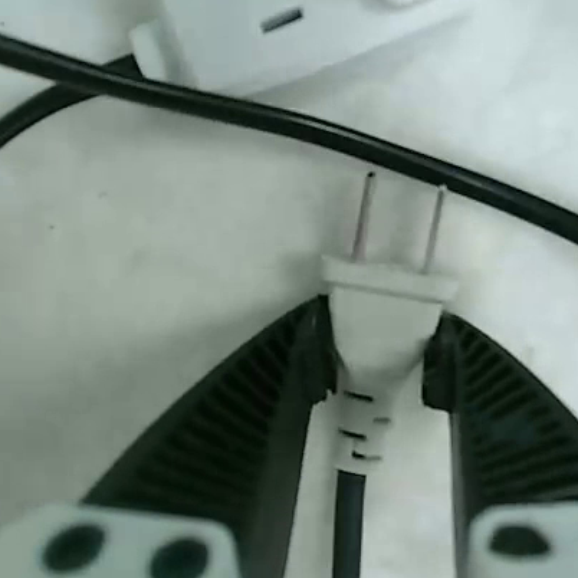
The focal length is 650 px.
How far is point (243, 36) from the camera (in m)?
0.124
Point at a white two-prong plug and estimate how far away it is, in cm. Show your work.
Position in the image: (384, 306)
Endpoints: (332, 326), (439, 318)
Size in the image = sqrt((439 - 332)**2 + (326 - 318)**2) = 107 px
True size ~ 2.0 cm
Distance from the camera = focal length * true size / size in the image = 650 * 2.0 / 107 = 12.1 cm
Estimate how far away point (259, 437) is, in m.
0.095
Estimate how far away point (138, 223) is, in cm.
13.3
